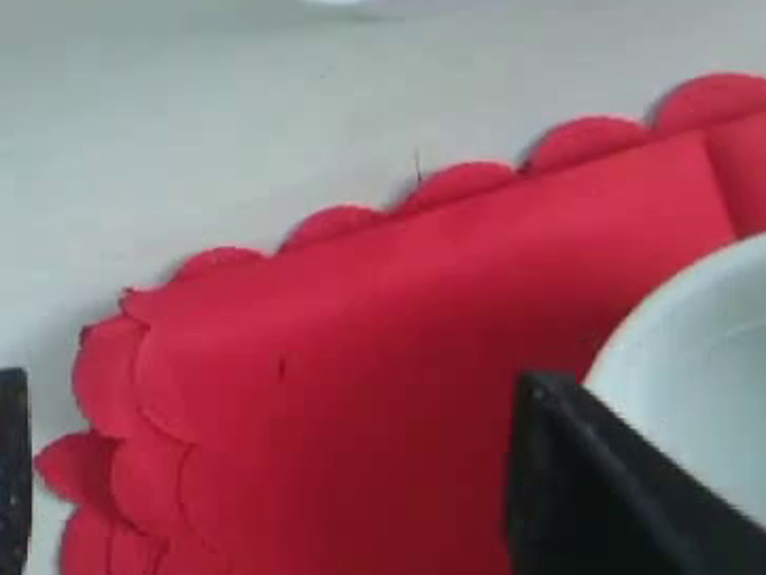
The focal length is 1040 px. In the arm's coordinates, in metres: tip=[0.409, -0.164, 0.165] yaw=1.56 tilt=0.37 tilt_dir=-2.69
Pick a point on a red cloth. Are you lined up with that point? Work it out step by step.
Red cloth: pixel (285, 478)
Where the gripper would land: (378, 265)
Offset right in the image ≈ -0.026 m
Offset up in the image ≈ -0.062 m
Image right, in the arm's axes = (cos(yaw), sin(yaw)) = (cos(1.56), sin(1.56)) = (0.011, 1.000)
Image up, in the arm's axes = (-sin(yaw), cos(yaw)) = (-1.000, 0.011)
Move = offset right × image right + offset up × image up = -0.026 × (0.011, 1.000) + (-0.062) × (-1.000, 0.011) = (0.062, -0.027) m
Goal = tip + move = (0.409, -0.164) + (0.062, -0.027) = (0.471, -0.191) m
Length of the move = √(0.062² + (-0.027)²) = 0.068 m
Lined up (within 0.02 m)? 0.068 ≥ 0.02, so no
